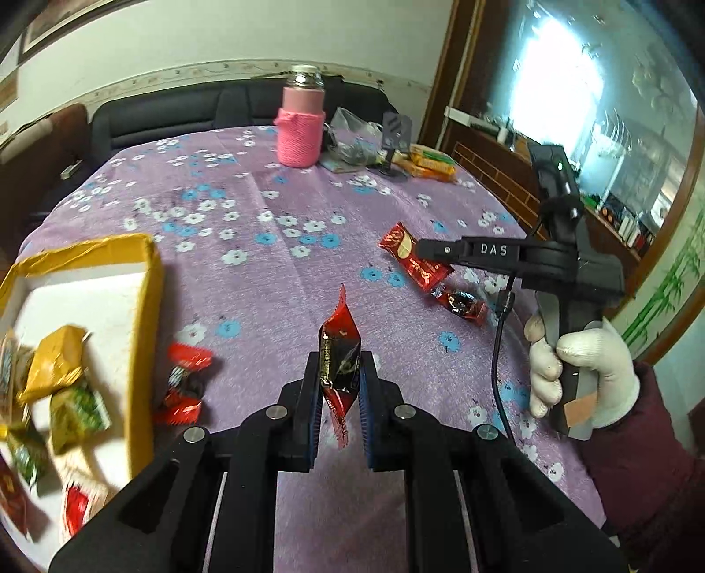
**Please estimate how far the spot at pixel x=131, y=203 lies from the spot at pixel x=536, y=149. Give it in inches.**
~16.6 inches

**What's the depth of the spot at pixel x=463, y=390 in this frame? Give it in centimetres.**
~19.7 centimetres

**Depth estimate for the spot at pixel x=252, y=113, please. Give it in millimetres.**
~1135 millimetres

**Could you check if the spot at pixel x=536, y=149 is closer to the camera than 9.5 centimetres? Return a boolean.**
false

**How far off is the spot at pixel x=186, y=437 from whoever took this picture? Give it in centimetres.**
~6.4 centimetres

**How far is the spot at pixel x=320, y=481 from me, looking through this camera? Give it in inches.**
~5.4 inches

